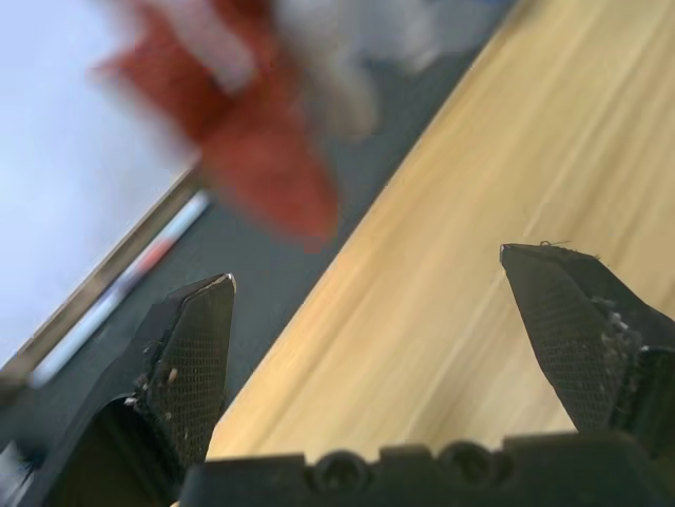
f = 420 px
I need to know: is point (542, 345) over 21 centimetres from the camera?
No
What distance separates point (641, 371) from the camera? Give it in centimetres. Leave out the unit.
6.1
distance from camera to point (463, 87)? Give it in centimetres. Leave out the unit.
34.4
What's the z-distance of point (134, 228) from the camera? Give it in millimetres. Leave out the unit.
835
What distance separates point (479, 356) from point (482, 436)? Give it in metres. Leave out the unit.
0.046
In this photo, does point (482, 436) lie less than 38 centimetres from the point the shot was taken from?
Yes
